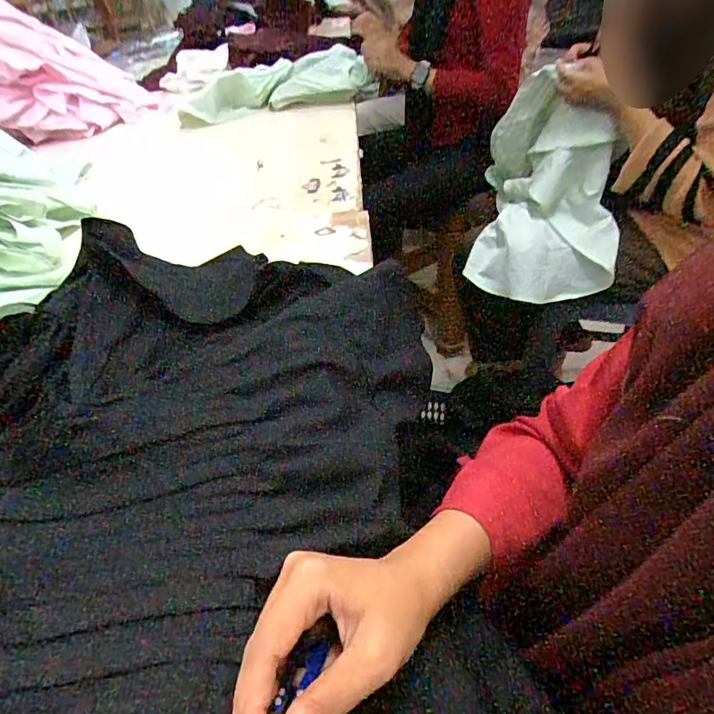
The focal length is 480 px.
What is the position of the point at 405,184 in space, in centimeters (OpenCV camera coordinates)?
(12.2, -43.4, 120.7)

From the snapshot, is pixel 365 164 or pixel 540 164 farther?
pixel 365 164

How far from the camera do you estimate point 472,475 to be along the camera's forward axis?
377mm

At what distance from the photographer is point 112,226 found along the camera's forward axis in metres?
0.520

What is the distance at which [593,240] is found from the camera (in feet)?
2.910

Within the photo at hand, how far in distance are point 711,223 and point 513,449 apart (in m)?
0.682

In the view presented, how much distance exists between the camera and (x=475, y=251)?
956 millimetres

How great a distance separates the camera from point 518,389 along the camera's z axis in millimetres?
1032

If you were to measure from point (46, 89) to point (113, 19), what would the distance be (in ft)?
4.272

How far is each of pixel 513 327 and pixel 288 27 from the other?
4.674ft

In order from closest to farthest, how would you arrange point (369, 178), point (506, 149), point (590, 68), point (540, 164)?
point (590, 68) → point (540, 164) → point (506, 149) → point (369, 178)

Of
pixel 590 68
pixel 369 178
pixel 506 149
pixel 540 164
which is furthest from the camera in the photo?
pixel 369 178

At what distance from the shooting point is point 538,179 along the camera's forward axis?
3.011ft

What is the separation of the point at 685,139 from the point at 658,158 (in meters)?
0.041

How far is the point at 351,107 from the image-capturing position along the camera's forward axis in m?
1.189

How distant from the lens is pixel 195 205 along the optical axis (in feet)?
3.883

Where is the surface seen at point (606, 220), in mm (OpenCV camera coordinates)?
(458, -250, 879)

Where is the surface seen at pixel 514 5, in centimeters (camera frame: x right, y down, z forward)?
(33.3, -74.2, 101.2)

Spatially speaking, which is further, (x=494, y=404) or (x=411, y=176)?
(x=411, y=176)

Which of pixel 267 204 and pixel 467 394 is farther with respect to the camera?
pixel 467 394

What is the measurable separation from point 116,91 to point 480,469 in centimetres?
134.7

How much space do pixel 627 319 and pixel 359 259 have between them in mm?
599

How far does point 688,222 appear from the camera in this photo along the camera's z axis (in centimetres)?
79.3
